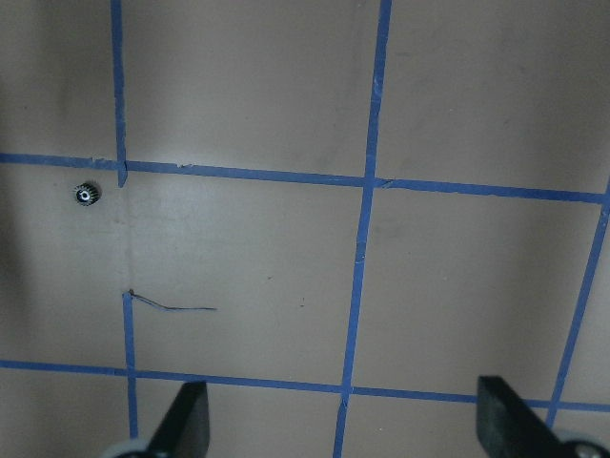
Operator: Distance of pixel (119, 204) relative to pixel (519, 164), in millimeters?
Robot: 401
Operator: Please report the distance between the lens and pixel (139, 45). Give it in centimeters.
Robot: 41.0
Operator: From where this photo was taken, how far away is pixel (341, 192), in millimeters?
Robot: 443
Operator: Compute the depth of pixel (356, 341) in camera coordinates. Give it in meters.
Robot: 0.488
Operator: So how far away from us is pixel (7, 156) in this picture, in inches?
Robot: 17.5
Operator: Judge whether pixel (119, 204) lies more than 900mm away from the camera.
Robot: no
